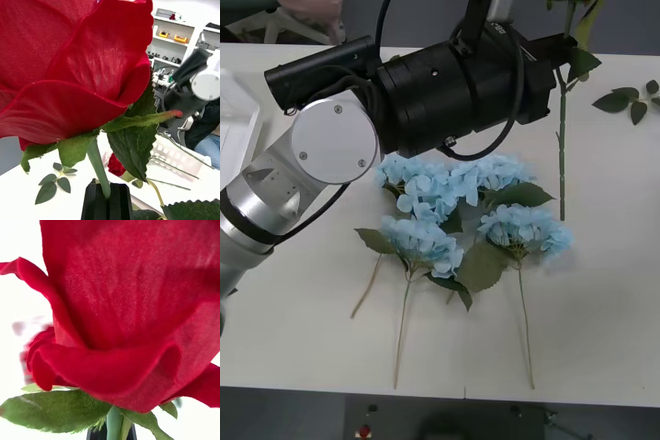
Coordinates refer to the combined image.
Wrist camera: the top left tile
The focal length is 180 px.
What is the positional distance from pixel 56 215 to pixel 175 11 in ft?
20.001

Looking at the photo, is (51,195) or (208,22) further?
(208,22)

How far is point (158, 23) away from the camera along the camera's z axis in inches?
209.25

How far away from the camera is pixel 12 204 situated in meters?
0.471

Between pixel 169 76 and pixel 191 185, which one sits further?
pixel 169 76

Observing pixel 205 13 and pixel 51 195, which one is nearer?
pixel 51 195

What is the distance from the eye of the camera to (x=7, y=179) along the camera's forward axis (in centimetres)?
53.0

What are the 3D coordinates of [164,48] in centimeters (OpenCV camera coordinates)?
(162.9, -186.8, 528.8)

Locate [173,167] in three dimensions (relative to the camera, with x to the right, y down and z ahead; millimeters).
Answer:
(254, 228, 733)

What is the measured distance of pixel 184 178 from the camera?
72.2 centimetres

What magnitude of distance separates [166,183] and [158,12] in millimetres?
5853

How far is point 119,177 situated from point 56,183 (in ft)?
0.691

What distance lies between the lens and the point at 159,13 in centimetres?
533.7

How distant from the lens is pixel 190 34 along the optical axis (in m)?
5.036

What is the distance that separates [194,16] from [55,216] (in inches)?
237.26

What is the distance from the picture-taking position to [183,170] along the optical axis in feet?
2.413

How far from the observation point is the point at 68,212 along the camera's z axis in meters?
0.491
